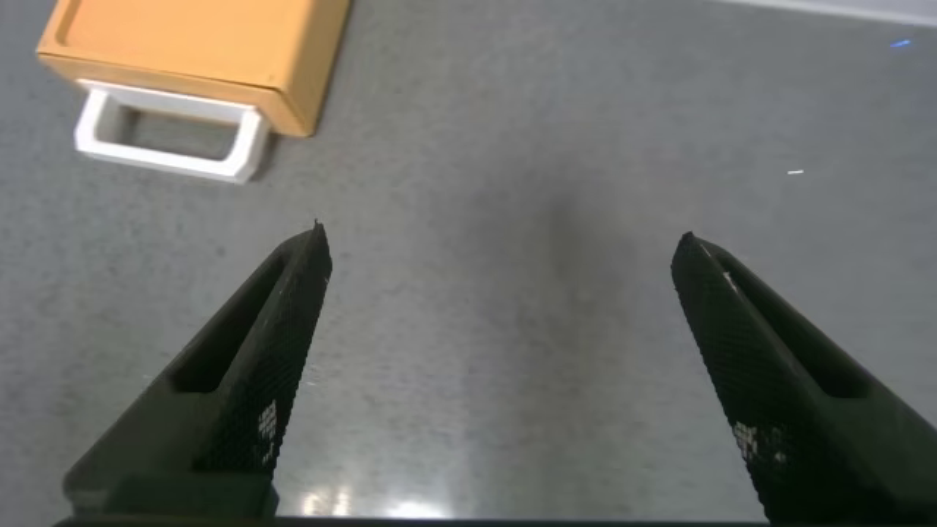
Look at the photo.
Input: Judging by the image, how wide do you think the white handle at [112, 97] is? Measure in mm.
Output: I'd put it at 62 millimetres.
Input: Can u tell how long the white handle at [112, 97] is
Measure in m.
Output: I'd put the white handle at [112, 97] at 0.150 metres.
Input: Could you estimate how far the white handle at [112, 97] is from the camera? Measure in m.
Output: Somewhere near 0.390 metres.
